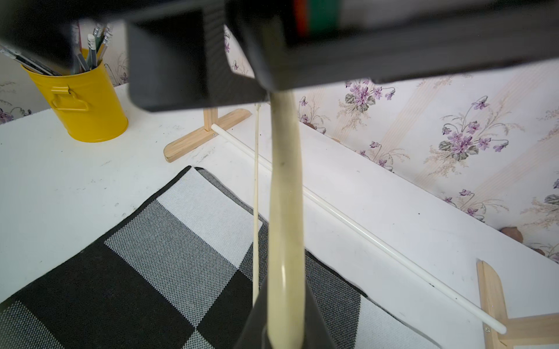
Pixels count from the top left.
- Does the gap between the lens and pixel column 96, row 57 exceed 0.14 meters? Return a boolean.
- true
